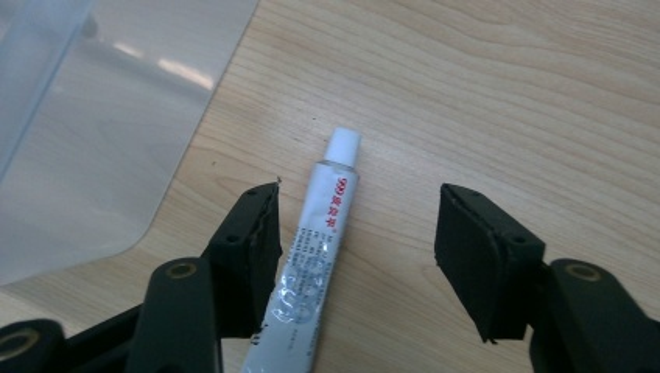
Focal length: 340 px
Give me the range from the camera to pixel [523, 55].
170 mm.

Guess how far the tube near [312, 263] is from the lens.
146 mm.

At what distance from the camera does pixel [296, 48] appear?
171 mm.

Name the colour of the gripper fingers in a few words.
Black

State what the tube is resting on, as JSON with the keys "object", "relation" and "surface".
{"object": "tube", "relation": "on", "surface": "wood-grain tabletop"}

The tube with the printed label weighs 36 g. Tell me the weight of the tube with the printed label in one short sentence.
The tube weighs 36 g.

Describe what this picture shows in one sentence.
A white tube with red and dark printing lies on a light wood-grain surface between two black gripper fingers, with part of a translucent plastic container at the upper left.

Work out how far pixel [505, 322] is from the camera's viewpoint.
73 mm.

